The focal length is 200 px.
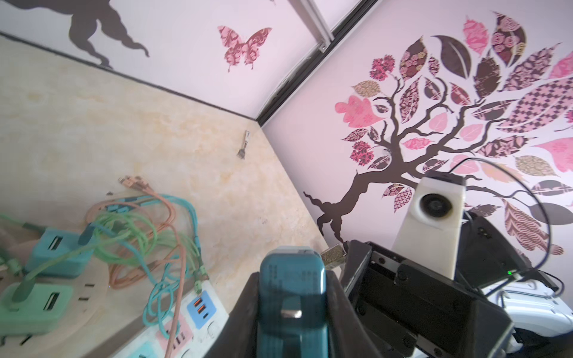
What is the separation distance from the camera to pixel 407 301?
16.7 centimetres

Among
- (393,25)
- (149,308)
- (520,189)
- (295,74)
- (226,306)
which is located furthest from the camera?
(295,74)

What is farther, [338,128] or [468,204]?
[338,128]

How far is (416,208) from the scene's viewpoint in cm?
17.0

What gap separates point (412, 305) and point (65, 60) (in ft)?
2.119

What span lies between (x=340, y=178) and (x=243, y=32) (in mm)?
566

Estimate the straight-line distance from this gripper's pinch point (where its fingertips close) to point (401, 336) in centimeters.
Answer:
13.9

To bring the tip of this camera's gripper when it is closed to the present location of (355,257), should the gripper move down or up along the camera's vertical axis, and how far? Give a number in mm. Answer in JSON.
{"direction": "down", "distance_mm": 21}

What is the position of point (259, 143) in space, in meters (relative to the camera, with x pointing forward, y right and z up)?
(0.788, -0.120, 0.100)

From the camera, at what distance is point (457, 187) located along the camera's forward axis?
0.151 meters

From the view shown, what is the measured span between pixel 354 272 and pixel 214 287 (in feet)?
0.942

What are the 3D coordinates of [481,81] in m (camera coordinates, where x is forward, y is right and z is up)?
(0.577, 0.555, 0.240)

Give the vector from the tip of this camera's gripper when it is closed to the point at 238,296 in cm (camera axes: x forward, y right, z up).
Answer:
(27.6, -9.4, -16.8)

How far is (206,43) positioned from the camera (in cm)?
56.9

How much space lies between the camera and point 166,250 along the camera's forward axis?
0.326 meters

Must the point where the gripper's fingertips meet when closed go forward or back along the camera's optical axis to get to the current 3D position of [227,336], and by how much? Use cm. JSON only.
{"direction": "back", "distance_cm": 3.5}

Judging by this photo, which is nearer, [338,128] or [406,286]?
[406,286]

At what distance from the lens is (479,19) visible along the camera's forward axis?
0.579 meters

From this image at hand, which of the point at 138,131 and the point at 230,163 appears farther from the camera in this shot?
the point at 230,163

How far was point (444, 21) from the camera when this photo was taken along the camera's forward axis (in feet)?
2.037

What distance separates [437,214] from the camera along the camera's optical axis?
161 millimetres

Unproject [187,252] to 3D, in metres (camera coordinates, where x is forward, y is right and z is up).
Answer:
(0.344, -0.176, -0.133)

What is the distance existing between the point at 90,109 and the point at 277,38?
55.5cm

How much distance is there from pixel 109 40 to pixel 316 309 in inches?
24.91

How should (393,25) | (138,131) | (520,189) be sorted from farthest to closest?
(393,25), (520,189), (138,131)

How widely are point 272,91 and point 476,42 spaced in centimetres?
68.7

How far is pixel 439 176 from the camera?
0.539 feet
